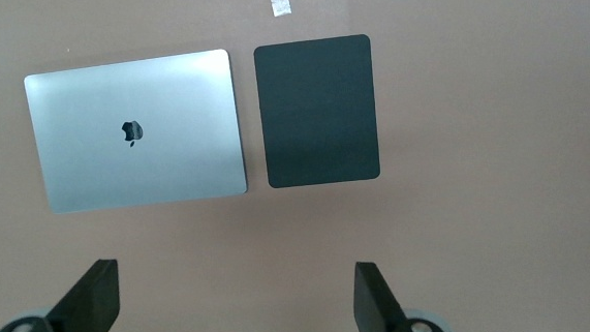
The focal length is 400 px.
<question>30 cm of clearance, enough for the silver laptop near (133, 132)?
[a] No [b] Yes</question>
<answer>[b] Yes</answer>
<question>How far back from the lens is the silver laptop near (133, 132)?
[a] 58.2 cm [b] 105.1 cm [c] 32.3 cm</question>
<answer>[a] 58.2 cm</answer>
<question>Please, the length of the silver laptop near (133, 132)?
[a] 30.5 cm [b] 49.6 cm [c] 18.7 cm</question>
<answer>[a] 30.5 cm</answer>
